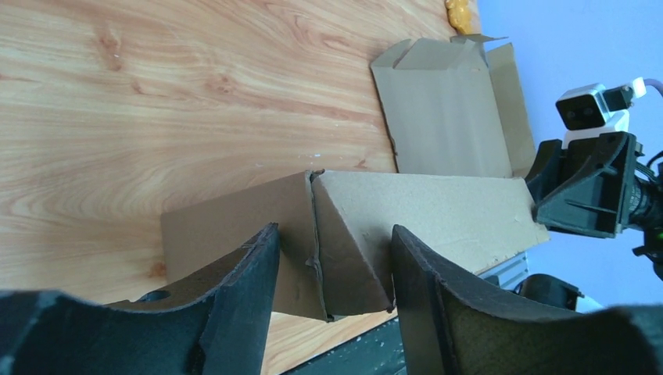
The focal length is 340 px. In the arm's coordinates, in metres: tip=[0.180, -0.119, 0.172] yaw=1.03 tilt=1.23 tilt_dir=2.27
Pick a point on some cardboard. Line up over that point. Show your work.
Cardboard: at (466, 214)
Spot straight below the gripper: (334, 230)
Gap right in the picture ≈ 0.095 m
Gap up in the picture ≈ 0.015 m
Picture right, in the arm's axes = (cos(yaw), sin(yaw)) = (cos(1.03), sin(1.03)) = (0.515, 0.857)
Picture up, in the arm's axes = (-sin(yaw), cos(yaw)) = (-0.857, 0.515)
Move = gap right × picture right + gap up × picture up = 0.095 × (0.515, 0.857) + 0.015 × (-0.857, 0.515) = (0.036, 0.089) m
Goal = tip + move = (0.180, -0.119) + (0.036, 0.089) = (0.216, -0.030) m
Distance to move = √(0.036² + 0.089²) = 0.096 m
Already lined up (within 0.02 m)? 0.096 ≥ 0.02, so no
